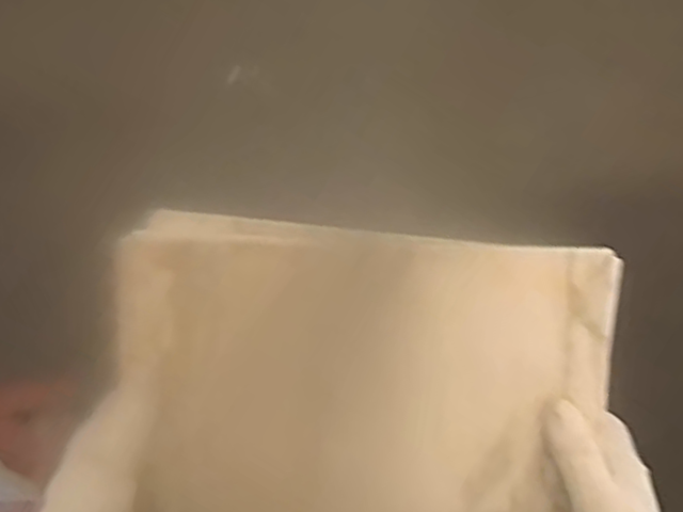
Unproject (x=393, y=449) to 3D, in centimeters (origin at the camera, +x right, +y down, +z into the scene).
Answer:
(3.5, 12.4, 47.8)

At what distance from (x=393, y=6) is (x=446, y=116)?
0.47m

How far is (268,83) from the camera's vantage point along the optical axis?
2.81m

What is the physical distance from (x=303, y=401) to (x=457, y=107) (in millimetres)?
2551

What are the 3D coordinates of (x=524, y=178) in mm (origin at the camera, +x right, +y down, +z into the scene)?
(737, -311, 2857)

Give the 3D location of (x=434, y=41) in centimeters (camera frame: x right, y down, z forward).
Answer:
(36.9, -83.7, 278.4)

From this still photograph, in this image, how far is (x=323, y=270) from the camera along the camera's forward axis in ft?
1.54

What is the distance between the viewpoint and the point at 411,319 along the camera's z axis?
18.45 inches

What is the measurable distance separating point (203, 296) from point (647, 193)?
250.2 cm

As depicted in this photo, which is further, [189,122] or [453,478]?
[189,122]

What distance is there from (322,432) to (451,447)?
8.4 cm

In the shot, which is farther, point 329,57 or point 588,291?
point 329,57

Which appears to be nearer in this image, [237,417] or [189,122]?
[237,417]

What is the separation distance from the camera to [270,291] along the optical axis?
470 mm

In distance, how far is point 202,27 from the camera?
2.51 meters

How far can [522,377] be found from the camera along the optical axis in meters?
0.46

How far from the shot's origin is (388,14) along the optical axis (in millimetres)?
2805

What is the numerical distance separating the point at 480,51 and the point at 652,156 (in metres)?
0.76

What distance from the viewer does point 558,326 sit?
450 millimetres

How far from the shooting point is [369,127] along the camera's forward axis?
9.460 feet

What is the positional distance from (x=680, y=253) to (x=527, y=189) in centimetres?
62.8
